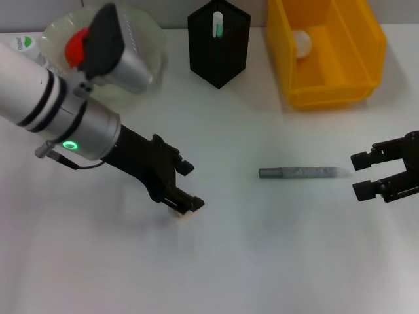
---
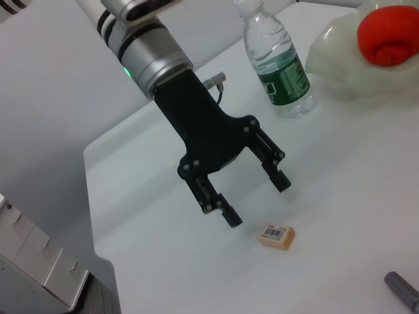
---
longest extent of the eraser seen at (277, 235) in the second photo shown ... 3.3 centimetres
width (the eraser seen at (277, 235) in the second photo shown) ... 2.3 centimetres
